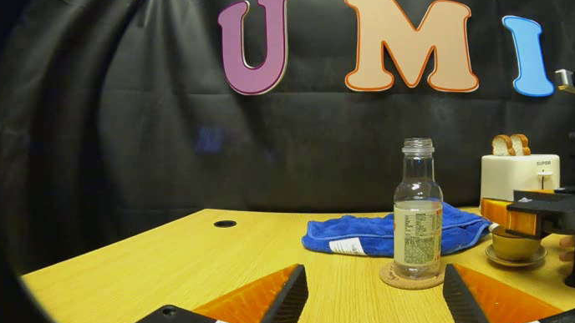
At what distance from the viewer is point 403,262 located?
286 millimetres

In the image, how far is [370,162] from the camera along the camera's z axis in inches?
23.99

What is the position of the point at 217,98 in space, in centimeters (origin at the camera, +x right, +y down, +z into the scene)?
(-20.0, -18.9, 70.1)

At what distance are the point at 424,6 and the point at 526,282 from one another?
734mm

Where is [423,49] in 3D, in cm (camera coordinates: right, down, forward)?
(31.0, -31.6, 53.4)

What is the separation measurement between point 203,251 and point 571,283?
21.21 inches

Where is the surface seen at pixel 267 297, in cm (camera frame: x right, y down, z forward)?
(-1.5, 7.5, 11.8)

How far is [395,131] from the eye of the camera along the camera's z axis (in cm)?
58.2

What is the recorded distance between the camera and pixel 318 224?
50.8cm

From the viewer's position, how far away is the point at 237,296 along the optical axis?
11.8cm

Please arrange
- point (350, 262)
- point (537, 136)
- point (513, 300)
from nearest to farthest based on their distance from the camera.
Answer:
point (513, 300) → point (350, 262) → point (537, 136)

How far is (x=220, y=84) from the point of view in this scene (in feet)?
2.29

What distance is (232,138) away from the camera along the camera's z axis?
70.0cm

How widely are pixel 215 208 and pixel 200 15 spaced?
25.75 inches

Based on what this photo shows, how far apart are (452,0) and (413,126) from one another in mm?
442

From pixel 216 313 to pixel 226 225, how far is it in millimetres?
507

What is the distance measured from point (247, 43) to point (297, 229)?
0.54 metres

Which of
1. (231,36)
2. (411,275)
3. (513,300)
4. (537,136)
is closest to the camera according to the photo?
(513,300)

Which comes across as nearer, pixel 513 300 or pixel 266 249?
pixel 513 300

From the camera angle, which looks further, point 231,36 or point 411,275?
point 231,36

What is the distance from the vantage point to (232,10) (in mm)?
658

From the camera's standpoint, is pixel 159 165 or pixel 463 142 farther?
pixel 159 165

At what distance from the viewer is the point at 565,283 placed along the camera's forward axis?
14.8 cm
